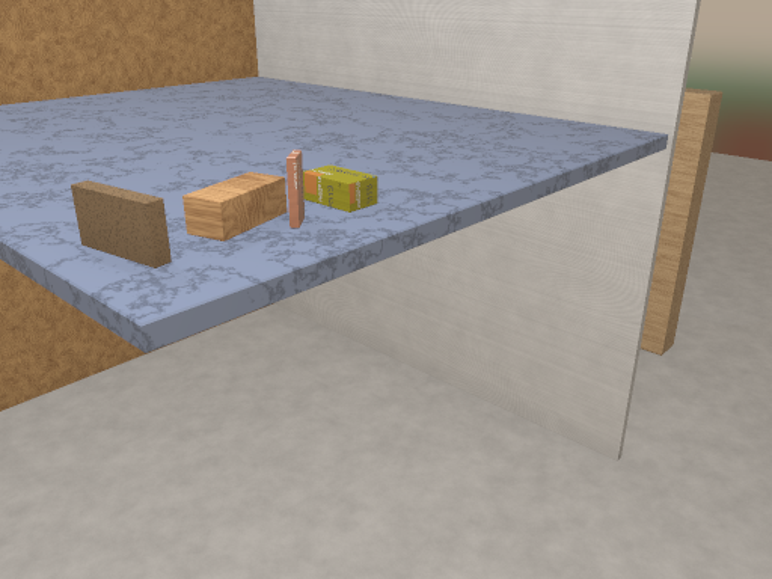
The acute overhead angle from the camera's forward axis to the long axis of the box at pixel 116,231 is 57°.
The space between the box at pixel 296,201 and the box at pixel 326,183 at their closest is 5.3 cm.
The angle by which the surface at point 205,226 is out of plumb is 0°.
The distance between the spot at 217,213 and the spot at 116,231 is 10.9 cm.
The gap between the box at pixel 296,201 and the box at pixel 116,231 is 15.7 cm.
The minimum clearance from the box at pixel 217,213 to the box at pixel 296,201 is 2.2 cm.
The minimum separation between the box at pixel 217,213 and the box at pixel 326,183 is 5.3 cm.
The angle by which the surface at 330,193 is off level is 90°.
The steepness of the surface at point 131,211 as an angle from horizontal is 90°.
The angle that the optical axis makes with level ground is 24°.
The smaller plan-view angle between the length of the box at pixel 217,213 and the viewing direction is 27°.
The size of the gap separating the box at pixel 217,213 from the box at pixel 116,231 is 7.0 cm.
